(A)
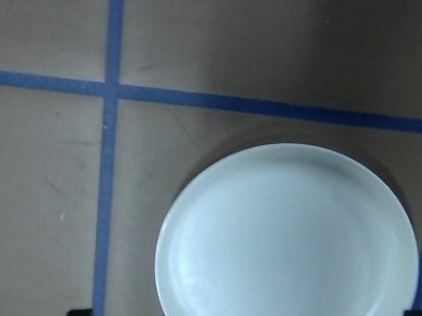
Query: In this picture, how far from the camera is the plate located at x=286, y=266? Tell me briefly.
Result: Somewhere near 0.366 m.
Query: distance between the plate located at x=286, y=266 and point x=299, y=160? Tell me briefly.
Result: Looks like 0.080 m.
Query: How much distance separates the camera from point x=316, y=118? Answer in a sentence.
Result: That's 0.345 m.
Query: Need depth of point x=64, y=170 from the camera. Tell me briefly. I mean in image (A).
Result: 0.356 m from the camera.
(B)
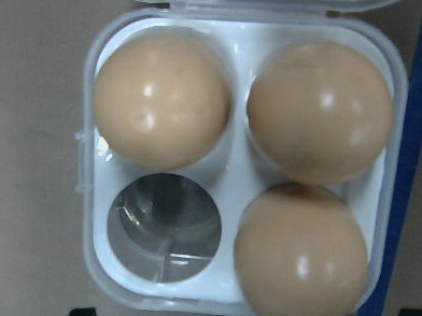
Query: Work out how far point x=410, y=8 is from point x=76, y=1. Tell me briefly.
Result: Just about 0.124 m.
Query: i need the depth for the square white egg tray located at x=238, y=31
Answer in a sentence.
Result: Its depth is about 0.162 m.
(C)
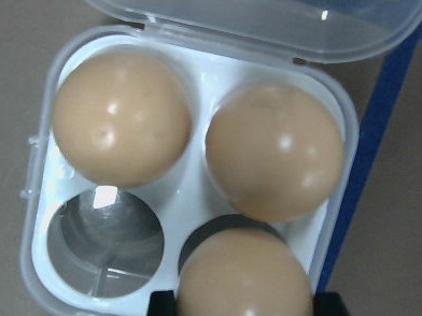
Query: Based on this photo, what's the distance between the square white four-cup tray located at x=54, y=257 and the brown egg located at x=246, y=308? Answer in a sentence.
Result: I get 0.077 m.
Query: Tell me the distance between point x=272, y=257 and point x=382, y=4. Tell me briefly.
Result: About 0.105 m.
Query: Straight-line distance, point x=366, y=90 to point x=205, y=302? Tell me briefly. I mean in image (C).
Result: roughly 0.106 m
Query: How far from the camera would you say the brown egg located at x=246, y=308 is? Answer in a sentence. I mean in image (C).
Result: Its depth is about 0.136 m.
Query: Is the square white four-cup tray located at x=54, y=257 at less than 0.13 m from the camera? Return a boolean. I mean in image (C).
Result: False
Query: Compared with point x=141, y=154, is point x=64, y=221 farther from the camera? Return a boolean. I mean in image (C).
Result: True
